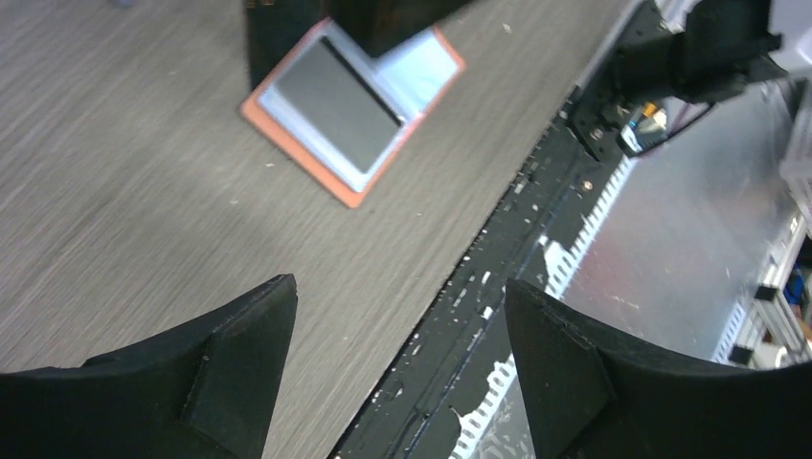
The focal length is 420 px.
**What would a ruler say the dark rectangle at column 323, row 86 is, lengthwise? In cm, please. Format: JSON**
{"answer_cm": 8.7}

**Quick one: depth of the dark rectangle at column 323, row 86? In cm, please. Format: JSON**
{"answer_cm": 29.0}

